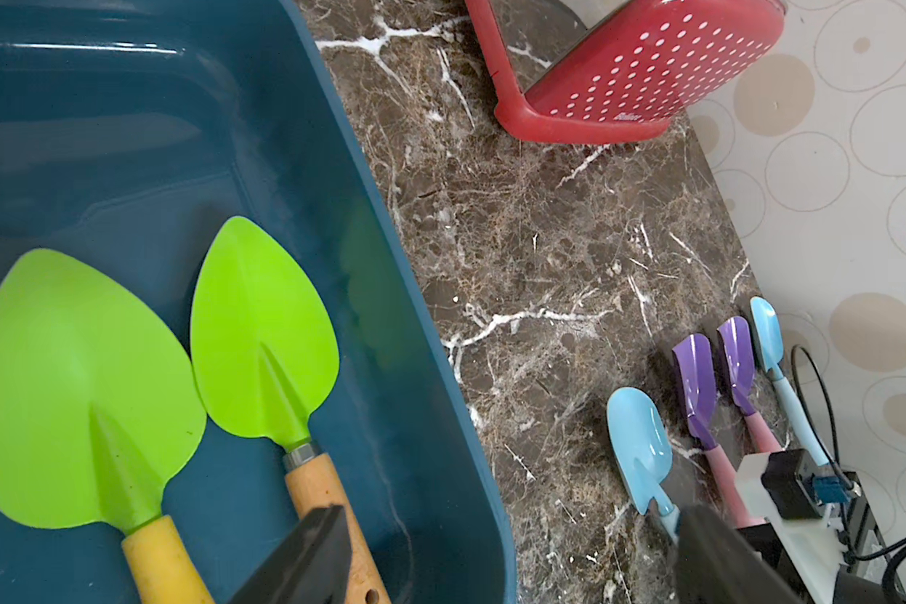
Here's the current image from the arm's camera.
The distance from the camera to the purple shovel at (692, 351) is 490 mm.
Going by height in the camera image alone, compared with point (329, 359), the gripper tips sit lower.
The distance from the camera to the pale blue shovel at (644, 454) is 415 mm.
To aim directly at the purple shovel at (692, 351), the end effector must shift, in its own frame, down.
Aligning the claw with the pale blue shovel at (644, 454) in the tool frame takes 114 mm right and 243 mm down.
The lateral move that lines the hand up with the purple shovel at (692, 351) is 184 mm right.
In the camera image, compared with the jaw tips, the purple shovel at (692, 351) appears higher.
